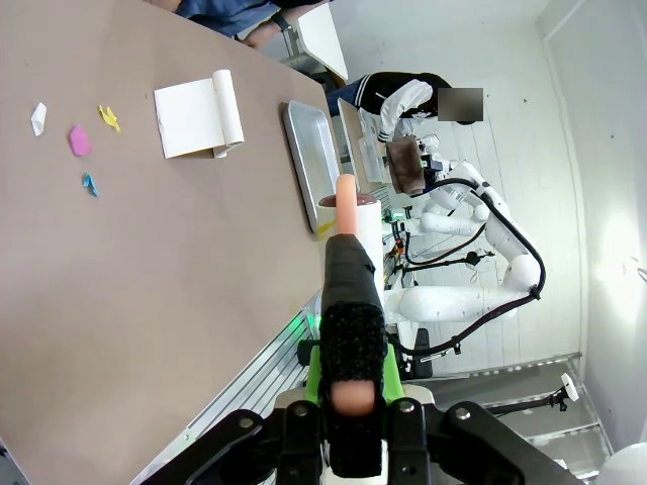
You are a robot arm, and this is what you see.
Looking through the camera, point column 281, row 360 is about 93.7 centimeters away.
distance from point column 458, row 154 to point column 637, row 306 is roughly 226.8 centimeters
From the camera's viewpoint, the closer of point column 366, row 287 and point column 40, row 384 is point column 366, row 287.
